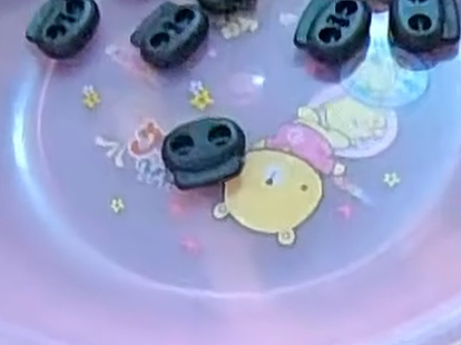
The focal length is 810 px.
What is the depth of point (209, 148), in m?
0.211
